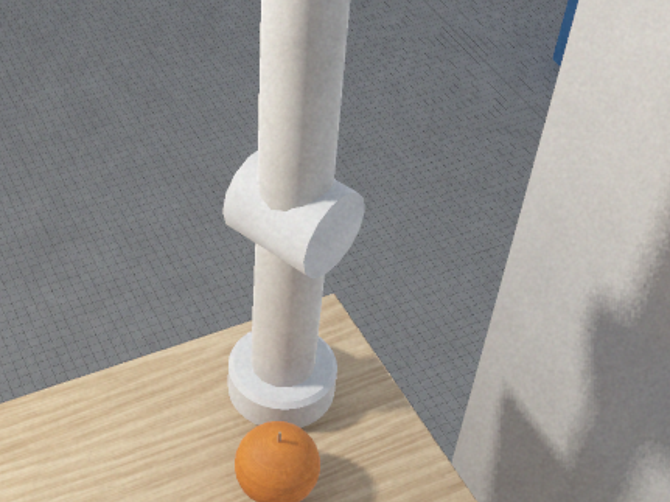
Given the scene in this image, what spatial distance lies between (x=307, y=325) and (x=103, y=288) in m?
1.114

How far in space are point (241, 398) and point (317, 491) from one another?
0.093 meters

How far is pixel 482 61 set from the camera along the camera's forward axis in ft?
7.916

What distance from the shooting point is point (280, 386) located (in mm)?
855

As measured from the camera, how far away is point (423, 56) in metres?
2.409

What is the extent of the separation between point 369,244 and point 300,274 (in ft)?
4.012

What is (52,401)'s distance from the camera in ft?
2.853

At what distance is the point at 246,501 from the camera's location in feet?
2.692

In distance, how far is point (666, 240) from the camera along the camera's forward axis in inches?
34.60

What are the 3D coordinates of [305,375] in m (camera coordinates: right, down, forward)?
(-0.023, 0.096, 0.856)

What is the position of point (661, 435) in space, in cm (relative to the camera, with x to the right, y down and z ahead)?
(27.6, 15.7, 95.4)

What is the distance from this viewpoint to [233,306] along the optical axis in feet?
6.088

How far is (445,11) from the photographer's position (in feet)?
8.333

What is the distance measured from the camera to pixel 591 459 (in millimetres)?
1062

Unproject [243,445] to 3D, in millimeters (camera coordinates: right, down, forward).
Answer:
(-67, 141, 799)
